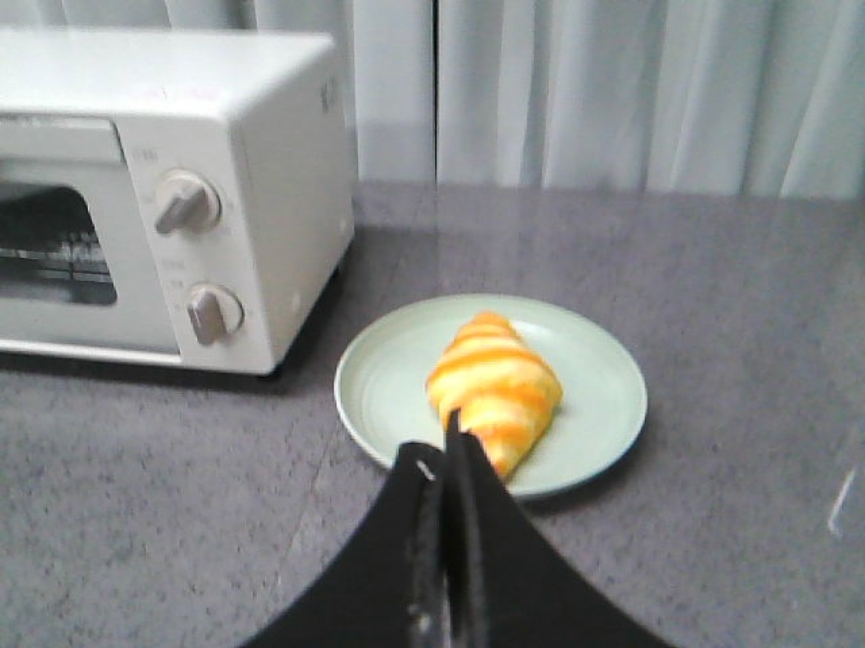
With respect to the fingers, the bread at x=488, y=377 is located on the right.
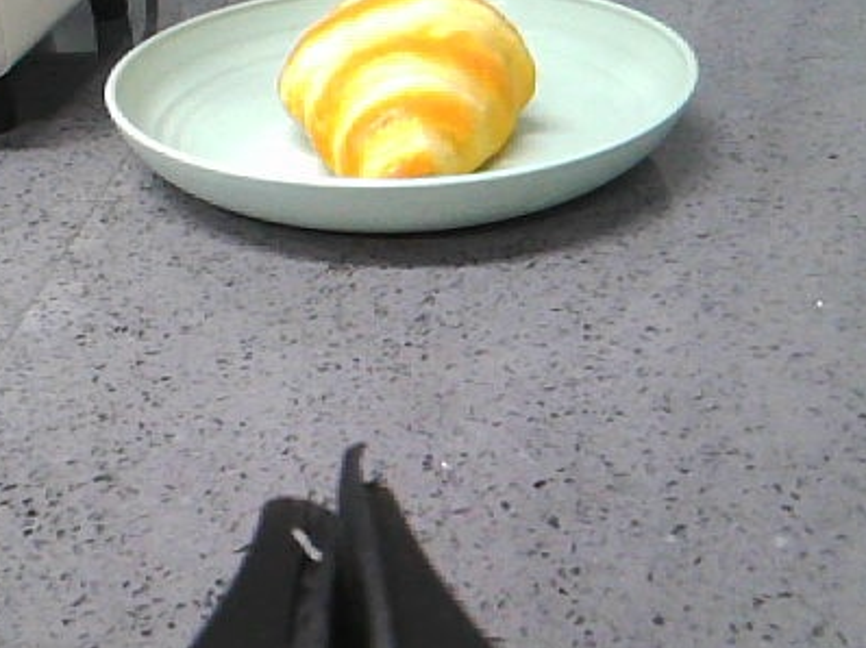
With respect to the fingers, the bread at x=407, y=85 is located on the right.
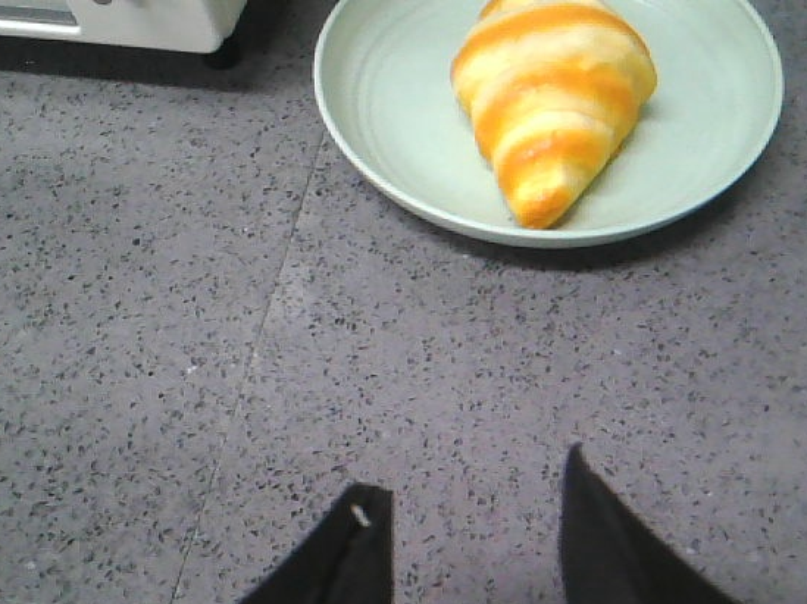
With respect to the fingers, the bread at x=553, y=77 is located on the right.
